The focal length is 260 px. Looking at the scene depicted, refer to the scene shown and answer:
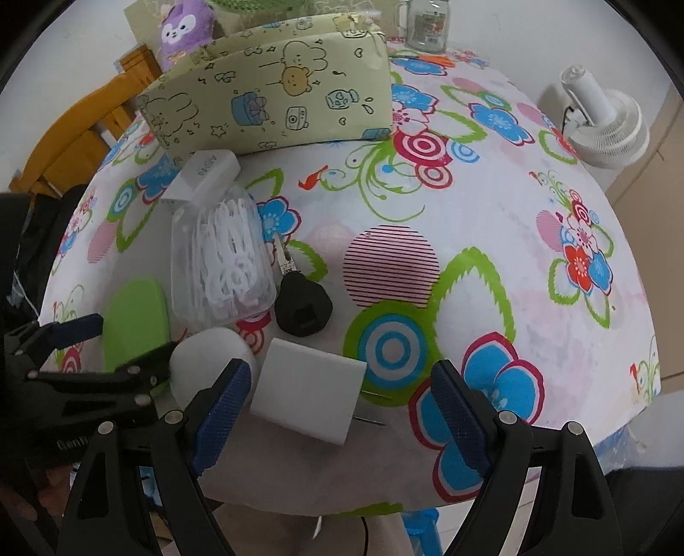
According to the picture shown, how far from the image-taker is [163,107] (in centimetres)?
13.2

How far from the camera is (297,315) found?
0.456ft

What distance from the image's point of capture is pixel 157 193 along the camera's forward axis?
0.656 ft

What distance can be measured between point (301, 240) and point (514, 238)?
0.147 metres

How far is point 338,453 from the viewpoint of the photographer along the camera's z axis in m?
0.116

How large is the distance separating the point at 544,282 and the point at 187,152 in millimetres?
302

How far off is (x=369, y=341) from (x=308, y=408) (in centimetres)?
5.0

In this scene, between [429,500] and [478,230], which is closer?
[429,500]

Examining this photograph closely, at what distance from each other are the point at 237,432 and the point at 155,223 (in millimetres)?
184

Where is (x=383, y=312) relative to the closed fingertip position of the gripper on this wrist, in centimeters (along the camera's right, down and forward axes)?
(2.2, -2.6, 1.2)

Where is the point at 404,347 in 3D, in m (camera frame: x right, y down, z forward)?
(0.034, 0.029, 0.133)

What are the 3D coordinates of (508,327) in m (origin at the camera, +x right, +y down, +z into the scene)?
(0.099, 0.020, 0.131)

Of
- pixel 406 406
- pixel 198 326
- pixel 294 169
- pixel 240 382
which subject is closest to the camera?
pixel 240 382

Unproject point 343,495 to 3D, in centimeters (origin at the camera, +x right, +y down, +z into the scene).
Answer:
(0.1, 10.5, 10.6)

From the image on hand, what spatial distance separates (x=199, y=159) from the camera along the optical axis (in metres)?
0.172

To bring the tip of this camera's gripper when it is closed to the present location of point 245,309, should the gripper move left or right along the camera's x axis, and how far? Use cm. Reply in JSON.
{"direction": "left", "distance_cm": 5.2}

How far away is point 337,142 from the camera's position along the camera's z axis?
19.6 centimetres

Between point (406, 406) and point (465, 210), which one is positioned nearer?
point (406, 406)

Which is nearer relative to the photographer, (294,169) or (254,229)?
(254,229)

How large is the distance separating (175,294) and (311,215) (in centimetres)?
10.3

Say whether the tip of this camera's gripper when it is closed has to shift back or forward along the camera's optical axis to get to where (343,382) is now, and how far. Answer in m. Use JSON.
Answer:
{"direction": "back", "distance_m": 0.023}

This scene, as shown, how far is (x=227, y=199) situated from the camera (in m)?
0.182

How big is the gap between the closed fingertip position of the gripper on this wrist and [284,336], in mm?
36

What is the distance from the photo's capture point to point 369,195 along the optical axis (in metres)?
0.171

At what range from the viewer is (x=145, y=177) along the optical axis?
8.47 inches

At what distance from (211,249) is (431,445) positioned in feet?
0.547

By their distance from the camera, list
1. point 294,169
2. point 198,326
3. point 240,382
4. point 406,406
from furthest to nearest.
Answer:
1. point 294,169
2. point 198,326
3. point 406,406
4. point 240,382
